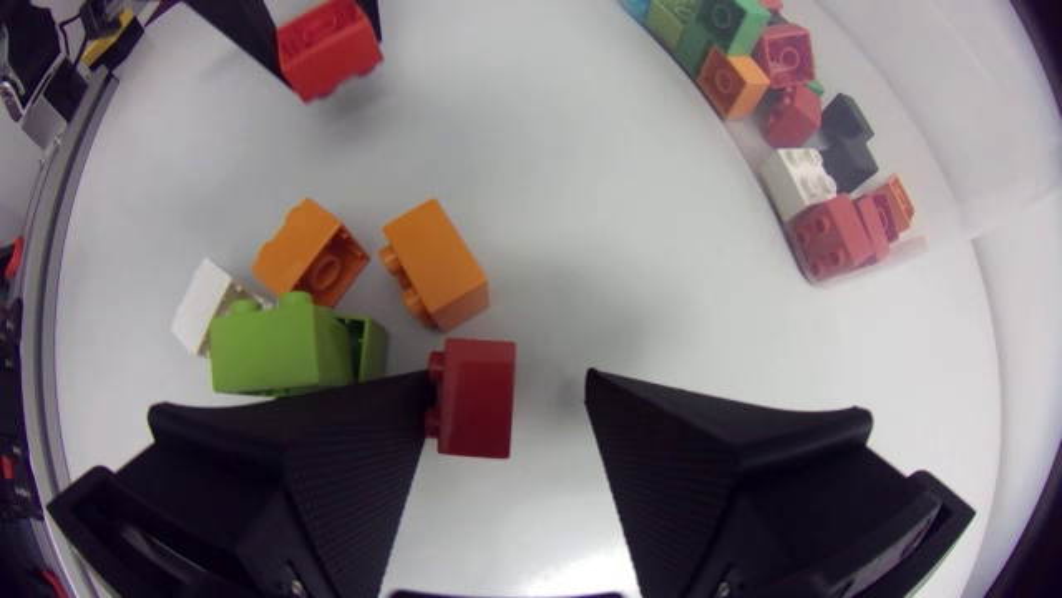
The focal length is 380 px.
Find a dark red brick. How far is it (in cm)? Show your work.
Pixel: (477, 396)
Edges: (437, 397), (512, 399)
Size in pixels = √((512 − 437)² + (399 − 397)²) = 75 px
Real size ≈ 2.0 cm
Depth = focal length × real size / size in pixels = 380 × 2.0 / 75 = 10.1 cm
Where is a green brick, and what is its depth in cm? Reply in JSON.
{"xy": [284, 346], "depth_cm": 7.4}
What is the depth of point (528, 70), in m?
0.173
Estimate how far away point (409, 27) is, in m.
0.184
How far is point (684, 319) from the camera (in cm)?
13.6
